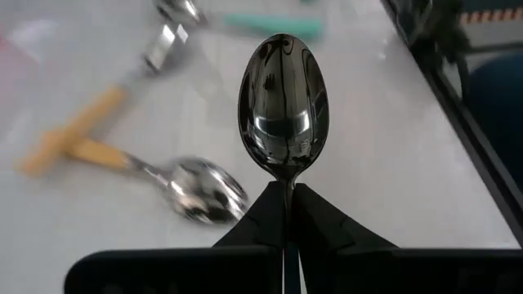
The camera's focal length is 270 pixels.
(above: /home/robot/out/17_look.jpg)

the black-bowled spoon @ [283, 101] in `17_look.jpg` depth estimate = 102 mm
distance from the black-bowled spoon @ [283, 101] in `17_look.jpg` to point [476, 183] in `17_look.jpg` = 161 mm
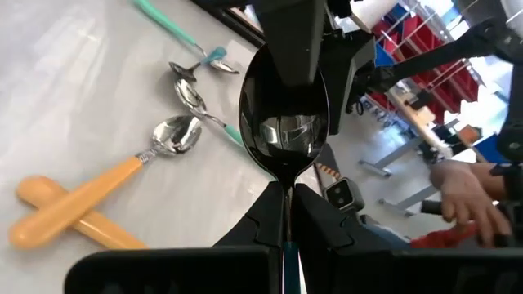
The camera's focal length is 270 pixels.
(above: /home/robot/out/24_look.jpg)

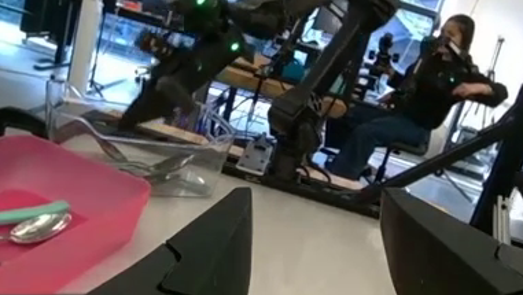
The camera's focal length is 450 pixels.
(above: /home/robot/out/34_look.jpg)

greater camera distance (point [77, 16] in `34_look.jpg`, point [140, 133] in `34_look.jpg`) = point [77, 16] in `34_look.jpg`
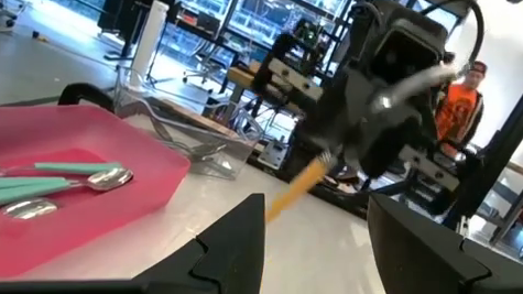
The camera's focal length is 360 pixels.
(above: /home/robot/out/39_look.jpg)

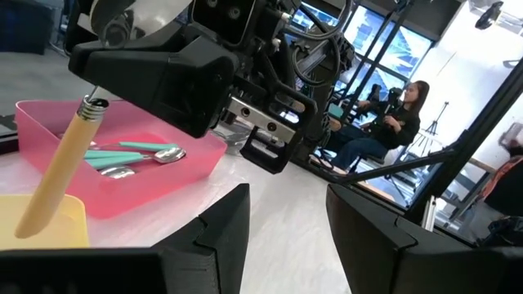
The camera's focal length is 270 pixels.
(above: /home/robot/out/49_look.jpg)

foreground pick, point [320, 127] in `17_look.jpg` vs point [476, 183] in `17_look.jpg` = point [320, 127] in `17_look.jpg`
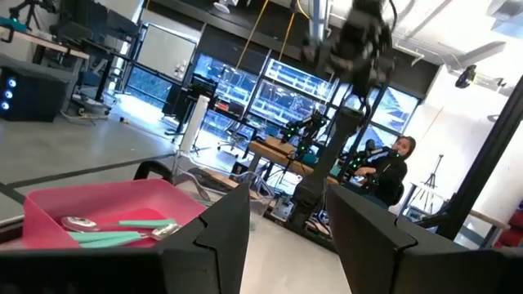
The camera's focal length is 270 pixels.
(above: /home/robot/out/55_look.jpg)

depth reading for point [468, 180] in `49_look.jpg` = 3331 mm
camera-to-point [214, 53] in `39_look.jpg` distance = 3896 mm
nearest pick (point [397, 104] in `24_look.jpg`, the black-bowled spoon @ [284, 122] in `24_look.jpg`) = the black-bowled spoon @ [284, 122] in `24_look.jpg`
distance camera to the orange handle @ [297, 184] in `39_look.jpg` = 223 mm
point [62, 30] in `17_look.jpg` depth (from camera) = 337 mm
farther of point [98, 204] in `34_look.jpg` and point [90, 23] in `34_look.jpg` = point [90, 23] in `34_look.jpg`
